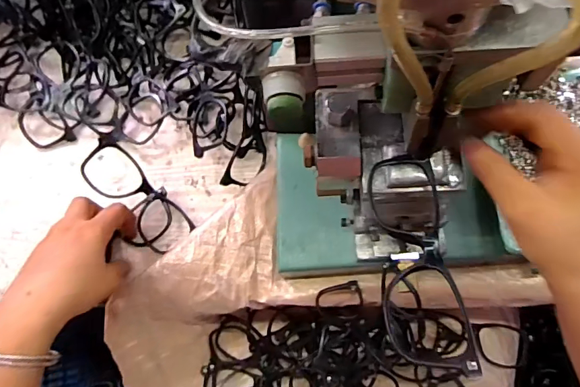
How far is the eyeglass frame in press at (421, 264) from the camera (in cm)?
27.2
